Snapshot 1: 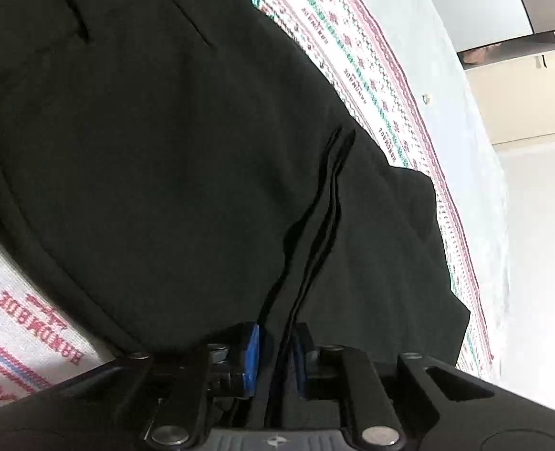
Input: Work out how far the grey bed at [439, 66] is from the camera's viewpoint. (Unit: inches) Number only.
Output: 28
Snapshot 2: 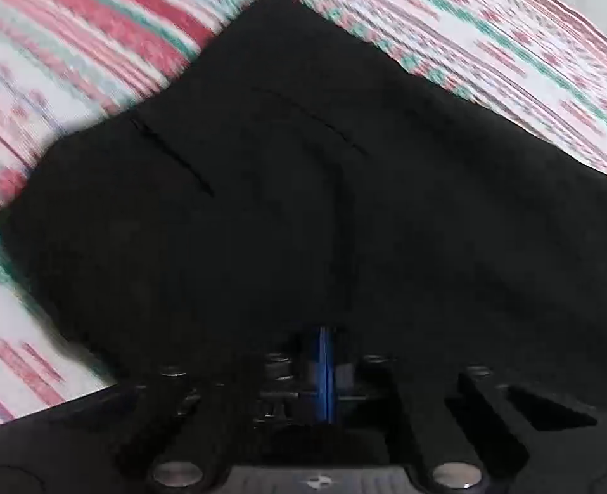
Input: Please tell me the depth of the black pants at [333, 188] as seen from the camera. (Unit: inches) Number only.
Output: 7
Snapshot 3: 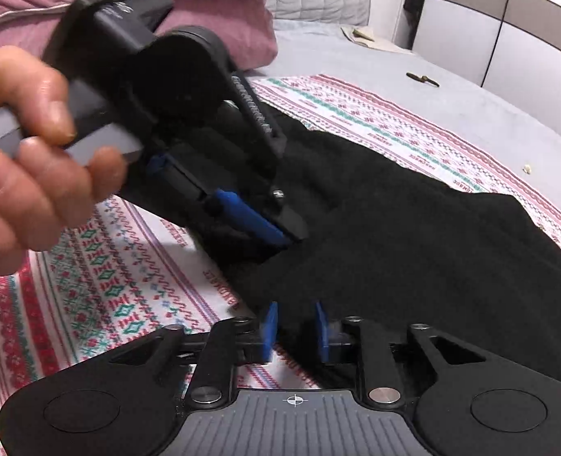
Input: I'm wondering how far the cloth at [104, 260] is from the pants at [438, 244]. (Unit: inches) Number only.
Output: 10
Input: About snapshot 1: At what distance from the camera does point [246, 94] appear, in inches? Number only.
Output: 7
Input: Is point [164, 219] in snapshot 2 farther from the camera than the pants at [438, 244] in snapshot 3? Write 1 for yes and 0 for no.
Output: 0
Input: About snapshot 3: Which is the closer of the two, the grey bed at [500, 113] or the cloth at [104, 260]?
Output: cloth
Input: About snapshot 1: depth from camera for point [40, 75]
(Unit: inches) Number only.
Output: 4
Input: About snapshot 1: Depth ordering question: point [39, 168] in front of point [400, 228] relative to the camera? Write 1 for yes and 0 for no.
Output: 1
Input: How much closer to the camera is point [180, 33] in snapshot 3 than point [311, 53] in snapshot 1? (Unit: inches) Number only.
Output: 7
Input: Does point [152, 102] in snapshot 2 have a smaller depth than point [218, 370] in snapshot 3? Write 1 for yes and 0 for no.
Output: 0
